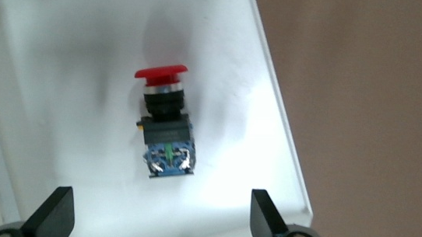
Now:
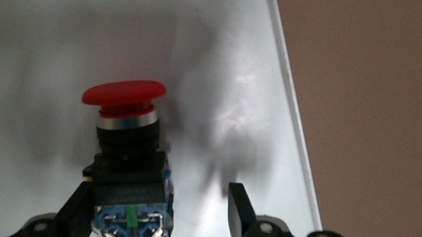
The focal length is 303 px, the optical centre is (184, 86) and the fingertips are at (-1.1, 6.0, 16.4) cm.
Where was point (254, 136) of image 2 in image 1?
[248, 101]
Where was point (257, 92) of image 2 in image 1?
[249, 71]
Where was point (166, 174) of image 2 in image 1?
[190, 126]
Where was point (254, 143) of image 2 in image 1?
[248, 106]
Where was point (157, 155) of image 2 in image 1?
[183, 115]
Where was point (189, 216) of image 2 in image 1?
[206, 159]
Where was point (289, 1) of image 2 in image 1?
[268, 6]
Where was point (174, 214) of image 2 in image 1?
[196, 155]
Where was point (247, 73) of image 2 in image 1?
[242, 58]
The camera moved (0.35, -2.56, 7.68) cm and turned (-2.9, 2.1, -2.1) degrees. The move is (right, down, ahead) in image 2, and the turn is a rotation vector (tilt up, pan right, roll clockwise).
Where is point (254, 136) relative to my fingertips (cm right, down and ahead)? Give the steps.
Match in image 1: (248, 101)
Lens distortion: small
Corrected for the turn = (248, 101) rotated by (2.9, -2.1, 2.1) degrees = (236, 88)
Disparity in y = 88 − 136 = -48 px
Pixels from centre = 88 − 86 = 2 px
Depth = (focal length × move down − pixels from centre × move ahead) ÷ disparity = (303 × (-2.56) − 2 × 7.68) ÷ (-48) = (-775.68 − 15.36) ÷ (-48) = -791.04 ÷ (-48) = 16.5 cm
Right of the camera = (x − centre x) × depth ÷ focal length = (254 − 184) × 16.5 ÷ 303 = 3.8 cm
Down from the camera = (y − centre y) × depth ÷ focal length = (136 − 86) × 16.5 ÷ 303 = 2.7 cm
Offset = (right, down, depth) − fingertips = (3.8, 2.7, 16.5) − (-1.1, 6.0, 16.4) = (4.9, -3.3, 0.1) cm
Between the fingers? no
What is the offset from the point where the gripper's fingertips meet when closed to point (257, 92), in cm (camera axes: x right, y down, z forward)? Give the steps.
Match in image 1: (249, 71)
Lens distortion: small
Corrected for the turn = (249, 71) rotated by (2.9, -2.1, 2.1) degrees = (238, 58)
Disparity in y = 58 − 92 = -34 px
Pixels from centre = 58 − 86 = -28 px
Depth = (focal length × move down − pixels from centre × move ahead) ÷ disparity = (303 × (-2.56) − (-28) × 7.68) ÷ (-34) = (-775.68 − (-215.04)) ÷ (-34) = -560.64 ÷ (-34) = 16.5 cm
Right of the camera = (x − centre x) × depth ÷ focal length = (257 − 184) × 16.5 ÷ 303 = 4.0 cm
Down from the camera = (y − centre y) × depth ÷ focal length = (92 − 86) × 16.5 ÷ 303 = 0.3 cm
Offset = (right, down, depth) − fingertips = (4.0, 0.3, 16.5) − (-1.1, 6.0, 16.4) = (5.1, -5.7, 0.1) cm
Between the fingers? no
